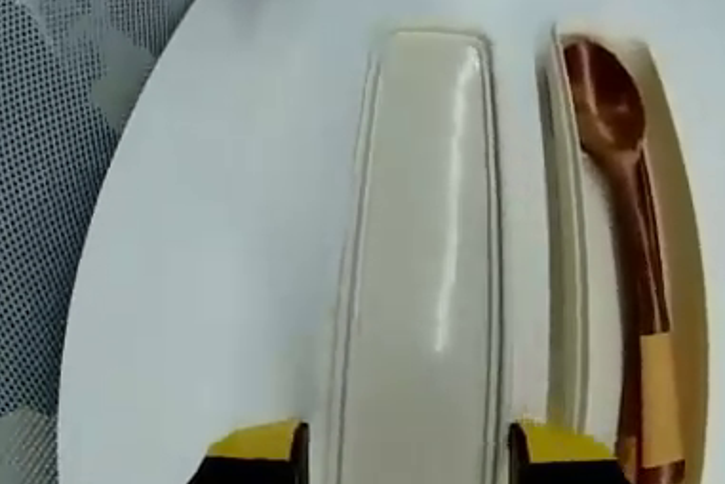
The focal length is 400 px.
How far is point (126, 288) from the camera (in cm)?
13.9
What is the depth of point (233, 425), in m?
0.122
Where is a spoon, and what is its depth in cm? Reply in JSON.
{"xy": [611, 122], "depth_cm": 14.2}
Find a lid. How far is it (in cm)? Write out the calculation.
Position in the image: (415, 317)
Edge pixels: (339, 318), (501, 318)
Size in the image = 501 − 339 = 162 px
True size ≈ 5.5 cm
Depth = focal length × true size ÷ size in the image = 400 × 5.5 ÷ 162 = 13.6 cm
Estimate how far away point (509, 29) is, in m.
0.178
